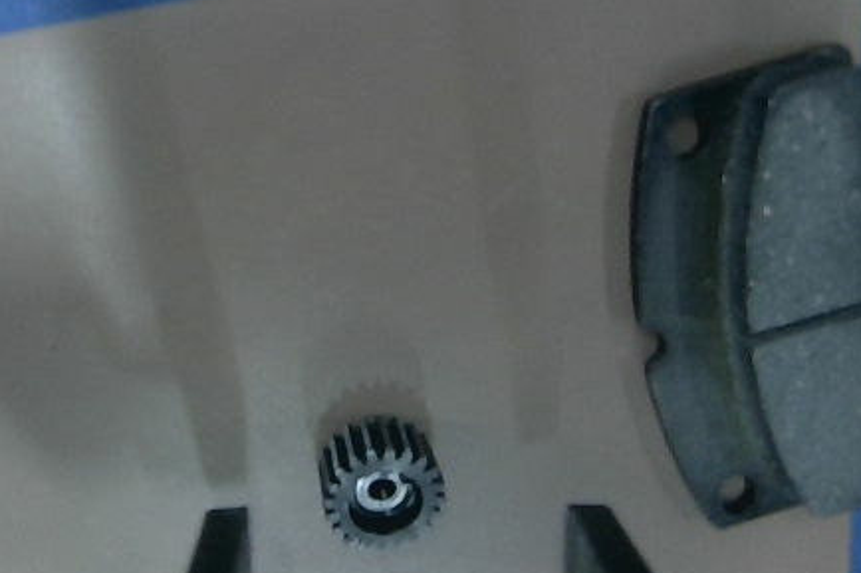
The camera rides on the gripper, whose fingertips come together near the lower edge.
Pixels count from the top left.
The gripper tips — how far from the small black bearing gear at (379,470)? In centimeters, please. 1.6
